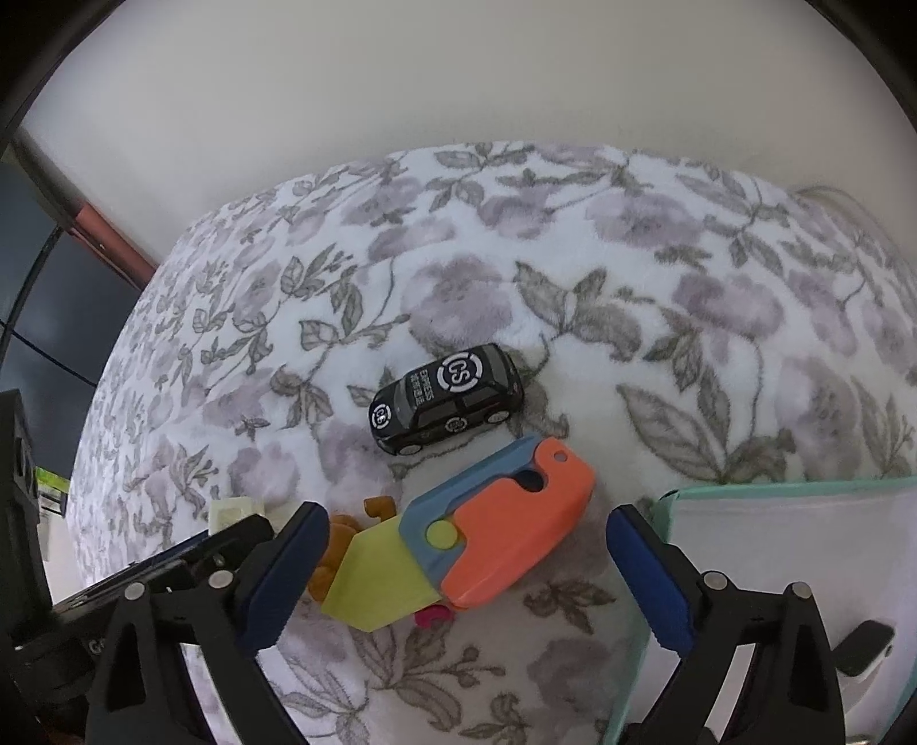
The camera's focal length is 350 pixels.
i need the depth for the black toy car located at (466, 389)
about 14 centimeters
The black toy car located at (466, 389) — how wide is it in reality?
about 3 centimeters
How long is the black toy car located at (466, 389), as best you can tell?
about 7 centimeters
